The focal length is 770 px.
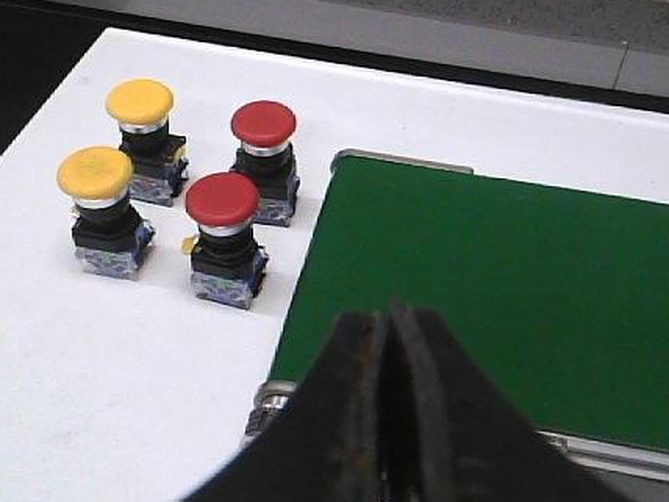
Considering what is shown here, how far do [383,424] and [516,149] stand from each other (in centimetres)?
47.3

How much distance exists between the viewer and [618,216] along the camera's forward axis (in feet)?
1.337

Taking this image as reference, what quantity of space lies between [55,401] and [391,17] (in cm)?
35.5

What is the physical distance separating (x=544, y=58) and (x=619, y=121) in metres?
0.074

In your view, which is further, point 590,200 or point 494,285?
point 590,200

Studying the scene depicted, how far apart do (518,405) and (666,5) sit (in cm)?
32.9

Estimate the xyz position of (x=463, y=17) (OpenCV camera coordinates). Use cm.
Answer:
(9.6, -17.3, 55.7)

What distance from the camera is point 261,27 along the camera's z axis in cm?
61.4

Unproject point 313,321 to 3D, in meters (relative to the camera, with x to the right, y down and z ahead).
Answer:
(-0.010, 0.032, 0.361)

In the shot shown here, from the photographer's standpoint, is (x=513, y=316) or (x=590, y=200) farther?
(x=590, y=200)

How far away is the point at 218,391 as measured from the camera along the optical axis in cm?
41.5

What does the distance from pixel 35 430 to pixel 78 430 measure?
0.021 metres

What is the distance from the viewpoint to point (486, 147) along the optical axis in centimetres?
54.8

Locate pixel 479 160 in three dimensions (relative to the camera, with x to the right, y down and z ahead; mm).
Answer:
(103, -64, 540)

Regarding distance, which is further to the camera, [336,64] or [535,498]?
[336,64]

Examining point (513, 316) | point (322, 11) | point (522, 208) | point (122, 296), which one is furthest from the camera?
point (322, 11)

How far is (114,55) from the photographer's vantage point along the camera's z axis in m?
0.612

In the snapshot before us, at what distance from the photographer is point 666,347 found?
353mm

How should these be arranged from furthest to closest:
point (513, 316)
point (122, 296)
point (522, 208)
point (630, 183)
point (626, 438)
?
point (630, 183) → point (122, 296) → point (522, 208) → point (513, 316) → point (626, 438)

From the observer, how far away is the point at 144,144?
0.467 metres

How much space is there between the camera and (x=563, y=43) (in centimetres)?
55.8

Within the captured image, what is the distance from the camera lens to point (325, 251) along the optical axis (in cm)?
38.8

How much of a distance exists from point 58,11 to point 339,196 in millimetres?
373
